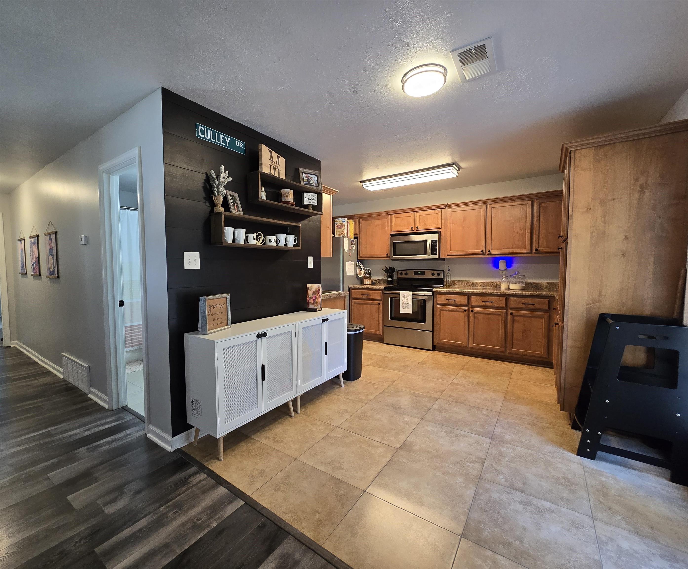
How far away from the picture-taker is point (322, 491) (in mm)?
1732

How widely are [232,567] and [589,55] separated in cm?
326

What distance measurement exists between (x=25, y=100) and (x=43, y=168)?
194cm

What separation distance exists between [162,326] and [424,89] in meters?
2.42

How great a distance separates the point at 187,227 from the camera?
215cm

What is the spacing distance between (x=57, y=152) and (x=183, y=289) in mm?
2532

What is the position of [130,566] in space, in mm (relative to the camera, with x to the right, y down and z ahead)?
(-937, 1241, 1301)

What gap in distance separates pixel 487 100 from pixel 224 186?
6.90ft

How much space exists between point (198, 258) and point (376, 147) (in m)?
2.09

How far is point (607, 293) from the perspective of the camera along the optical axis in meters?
2.31

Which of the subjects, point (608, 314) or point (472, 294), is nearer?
point (608, 314)

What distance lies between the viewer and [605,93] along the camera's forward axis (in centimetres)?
213

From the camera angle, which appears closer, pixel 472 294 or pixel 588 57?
pixel 588 57

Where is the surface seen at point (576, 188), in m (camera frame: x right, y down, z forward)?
(1.87, -0.77, 2.38)

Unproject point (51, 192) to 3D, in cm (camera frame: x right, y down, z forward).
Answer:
(-339, -107, 344)

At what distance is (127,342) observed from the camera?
13.4ft

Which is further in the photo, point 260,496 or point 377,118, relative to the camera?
point 377,118

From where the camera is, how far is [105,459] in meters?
2.04

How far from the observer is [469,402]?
2.87 metres

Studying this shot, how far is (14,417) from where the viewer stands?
2580 millimetres

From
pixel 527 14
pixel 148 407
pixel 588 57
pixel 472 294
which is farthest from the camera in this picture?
pixel 472 294

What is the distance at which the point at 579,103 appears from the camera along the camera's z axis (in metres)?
2.27

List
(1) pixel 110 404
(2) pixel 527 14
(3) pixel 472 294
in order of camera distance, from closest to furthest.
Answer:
(2) pixel 527 14 → (1) pixel 110 404 → (3) pixel 472 294
